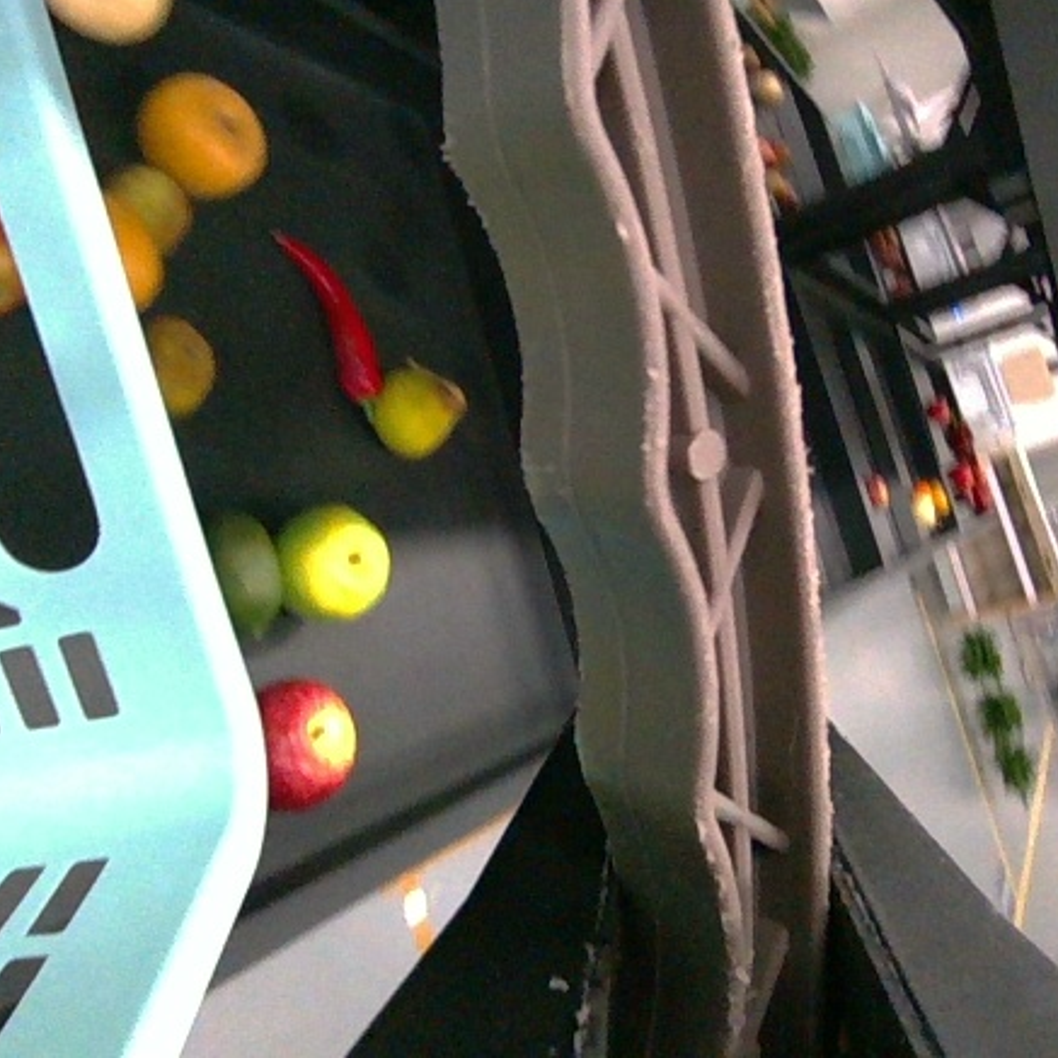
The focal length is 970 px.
Check whether the width of the small yellow fruit located at (415, 415) is under 3 centimetres. Answer yes or no.
no
Okay, the round orange located at (199, 131) versus the teal basket: which one's closer to the camera? Reply in plain English.
The teal basket is nearer.
For this image, determine the depth of the small yellow fruit located at (415, 415). In cm, please. Reply in plain English.
Depth: 79.9 centimetres.
